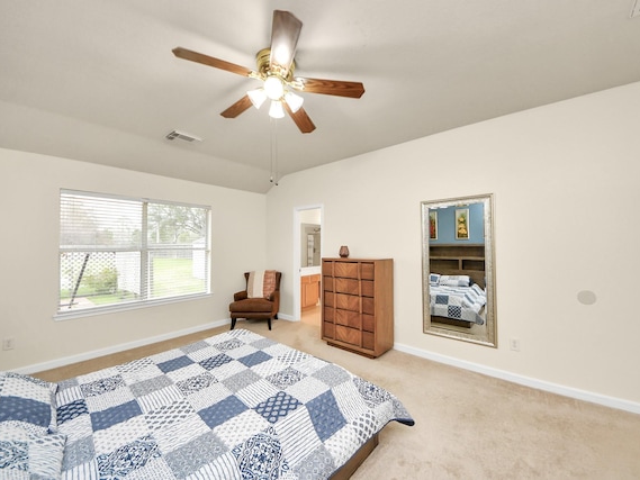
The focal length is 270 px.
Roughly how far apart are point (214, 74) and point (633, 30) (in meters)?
2.88

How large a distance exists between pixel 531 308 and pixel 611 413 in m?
0.92

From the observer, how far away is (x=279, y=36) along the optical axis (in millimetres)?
1446

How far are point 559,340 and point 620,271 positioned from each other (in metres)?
0.78

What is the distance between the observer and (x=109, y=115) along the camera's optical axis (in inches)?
109

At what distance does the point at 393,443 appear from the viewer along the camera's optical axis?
1864 mm

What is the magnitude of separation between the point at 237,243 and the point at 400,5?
4.25 meters

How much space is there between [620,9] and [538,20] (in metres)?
0.43

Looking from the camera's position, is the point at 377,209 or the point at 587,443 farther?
the point at 377,209

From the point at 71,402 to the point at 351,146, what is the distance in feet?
11.5

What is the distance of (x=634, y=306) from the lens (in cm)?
212

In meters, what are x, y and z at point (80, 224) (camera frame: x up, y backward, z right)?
(0.20, -3.49, -2.96)

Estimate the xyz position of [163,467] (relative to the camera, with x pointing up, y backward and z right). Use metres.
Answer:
(-0.93, -1.13, -0.63)

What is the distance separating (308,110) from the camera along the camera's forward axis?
270 cm

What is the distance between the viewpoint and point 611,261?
2.22 meters

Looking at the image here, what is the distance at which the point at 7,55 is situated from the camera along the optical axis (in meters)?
1.98

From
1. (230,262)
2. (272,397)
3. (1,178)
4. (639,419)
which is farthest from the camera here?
(230,262)

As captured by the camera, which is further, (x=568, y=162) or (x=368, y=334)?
(x=368, y=334)

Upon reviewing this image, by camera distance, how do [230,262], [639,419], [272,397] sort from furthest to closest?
[230,262]
[639,419]
[272,397]

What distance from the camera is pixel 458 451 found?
1783mm

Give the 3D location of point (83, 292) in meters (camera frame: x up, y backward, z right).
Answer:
(-0.66, -3.49, -2.92)

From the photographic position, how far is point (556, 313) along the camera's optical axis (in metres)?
2.44

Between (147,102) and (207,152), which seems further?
(207,152)
